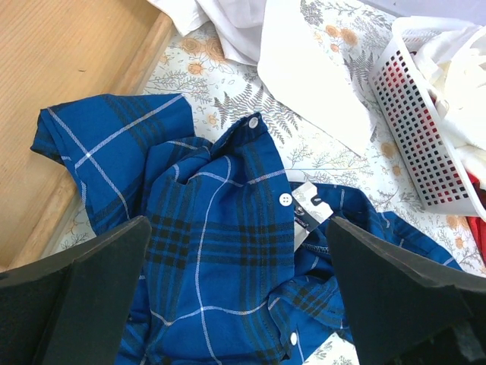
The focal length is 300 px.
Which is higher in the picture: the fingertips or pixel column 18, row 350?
the fingertips

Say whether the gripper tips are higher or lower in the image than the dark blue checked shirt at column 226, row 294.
higher

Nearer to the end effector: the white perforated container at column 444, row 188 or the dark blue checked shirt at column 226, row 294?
the dark blue checked shirt

